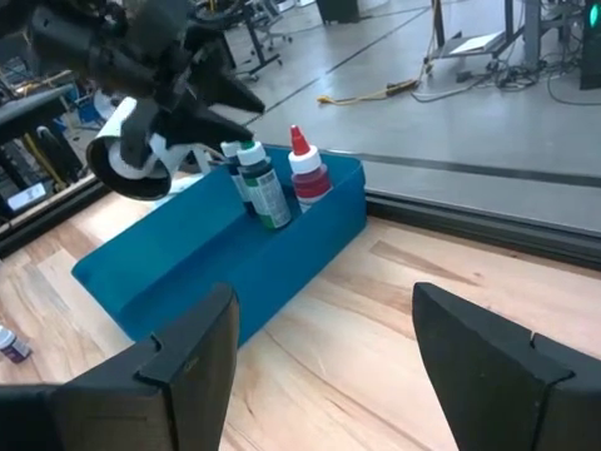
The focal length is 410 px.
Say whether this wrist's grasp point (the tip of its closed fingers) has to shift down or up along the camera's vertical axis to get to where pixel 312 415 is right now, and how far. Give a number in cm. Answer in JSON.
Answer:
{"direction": "down", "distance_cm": 10.6}

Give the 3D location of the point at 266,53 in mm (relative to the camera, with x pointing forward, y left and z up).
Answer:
(4702, 402, 1995)

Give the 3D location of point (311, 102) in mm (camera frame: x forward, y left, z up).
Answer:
(3557, -90, 1076)

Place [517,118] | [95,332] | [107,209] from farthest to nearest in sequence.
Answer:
[517,118] > [107,209] > [95,332]

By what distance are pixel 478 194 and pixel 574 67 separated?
4.722 ft

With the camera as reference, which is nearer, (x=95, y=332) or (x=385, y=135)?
(x=95, y=332)

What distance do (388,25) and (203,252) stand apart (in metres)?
4.555

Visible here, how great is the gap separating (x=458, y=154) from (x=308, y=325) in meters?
2.090

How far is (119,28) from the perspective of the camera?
32.6cm

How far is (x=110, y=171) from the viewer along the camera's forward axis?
521 mm

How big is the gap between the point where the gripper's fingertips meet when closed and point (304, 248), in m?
0.243

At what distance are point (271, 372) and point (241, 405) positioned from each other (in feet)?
0.104

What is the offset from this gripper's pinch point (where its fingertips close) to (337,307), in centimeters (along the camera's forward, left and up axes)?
(22.9, -2.3, -4.9)

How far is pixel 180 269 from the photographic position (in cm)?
45.3

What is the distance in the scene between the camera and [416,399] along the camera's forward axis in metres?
0.255

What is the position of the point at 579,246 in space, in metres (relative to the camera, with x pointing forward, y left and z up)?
(0.302, -0.204, -0.015)

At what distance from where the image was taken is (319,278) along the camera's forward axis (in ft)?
1.225

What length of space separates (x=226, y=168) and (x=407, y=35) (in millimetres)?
4208

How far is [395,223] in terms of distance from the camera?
0.407 m

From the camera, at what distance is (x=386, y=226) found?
1.337ft

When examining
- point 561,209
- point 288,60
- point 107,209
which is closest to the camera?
point 107,209

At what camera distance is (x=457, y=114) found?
2.587 m

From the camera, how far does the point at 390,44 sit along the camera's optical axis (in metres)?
4.029

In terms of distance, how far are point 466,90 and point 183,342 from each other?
3.129 m

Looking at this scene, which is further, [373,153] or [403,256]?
[373,153]

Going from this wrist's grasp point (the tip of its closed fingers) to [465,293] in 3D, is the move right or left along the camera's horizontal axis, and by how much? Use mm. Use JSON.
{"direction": "right", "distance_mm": 118}

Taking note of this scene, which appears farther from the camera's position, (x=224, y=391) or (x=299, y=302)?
(x=299, y=302)
